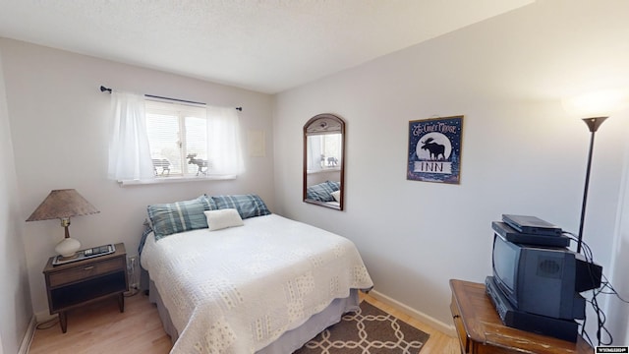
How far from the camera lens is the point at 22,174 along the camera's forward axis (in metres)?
1.99

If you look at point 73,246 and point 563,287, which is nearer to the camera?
point 563,287

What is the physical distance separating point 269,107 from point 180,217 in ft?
6.68

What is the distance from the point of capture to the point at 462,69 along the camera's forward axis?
69.7 inches

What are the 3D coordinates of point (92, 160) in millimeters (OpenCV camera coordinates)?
(-2177, -159, 2297)

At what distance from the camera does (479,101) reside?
67.2 inches

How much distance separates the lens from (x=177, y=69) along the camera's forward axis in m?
2.57

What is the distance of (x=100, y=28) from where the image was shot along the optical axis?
1.74m

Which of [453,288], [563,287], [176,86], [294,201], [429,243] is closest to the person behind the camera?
[563,287]

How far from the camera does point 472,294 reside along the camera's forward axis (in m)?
1.31

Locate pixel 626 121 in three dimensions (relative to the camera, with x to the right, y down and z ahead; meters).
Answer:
(1.65, -0.29, 1.24)

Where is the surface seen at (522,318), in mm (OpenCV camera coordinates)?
(923, 626, 1038)

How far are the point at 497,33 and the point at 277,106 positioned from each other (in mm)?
2691

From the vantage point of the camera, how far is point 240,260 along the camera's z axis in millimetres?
1766

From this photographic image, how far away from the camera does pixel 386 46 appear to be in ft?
6.70

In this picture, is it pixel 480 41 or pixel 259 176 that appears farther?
pixel 259 176

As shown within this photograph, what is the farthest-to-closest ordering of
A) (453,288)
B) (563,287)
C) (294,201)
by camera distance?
(294,201)
(453,288)
(563,287)

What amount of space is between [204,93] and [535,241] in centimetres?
333

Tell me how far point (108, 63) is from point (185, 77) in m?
0.69

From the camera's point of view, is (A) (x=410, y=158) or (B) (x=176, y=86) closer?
(A) (x=410, y=158)

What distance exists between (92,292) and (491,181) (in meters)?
3.42

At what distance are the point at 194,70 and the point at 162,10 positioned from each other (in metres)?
1.13

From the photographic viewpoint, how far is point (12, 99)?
6.34 feet
